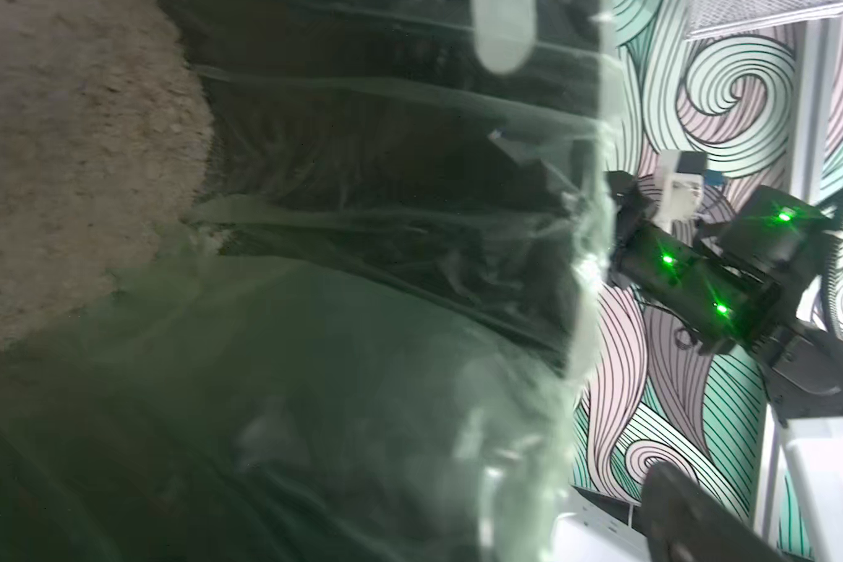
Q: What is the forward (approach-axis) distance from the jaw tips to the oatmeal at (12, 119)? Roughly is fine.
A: Something like 0.11 meters.
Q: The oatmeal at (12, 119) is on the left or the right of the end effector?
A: My answer: left.
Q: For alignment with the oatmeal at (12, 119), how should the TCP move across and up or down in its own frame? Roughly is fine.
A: Move 0.17 meters left and 0.05 meters up.
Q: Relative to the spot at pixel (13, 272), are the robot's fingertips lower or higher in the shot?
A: In the shot, the robot's fingertips appear lower than the spot at pixel (13, 272).
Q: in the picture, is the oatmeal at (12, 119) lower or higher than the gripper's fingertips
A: In the picture, the oatmeal at (12, 119) appears higher than the gripper's fingertips.
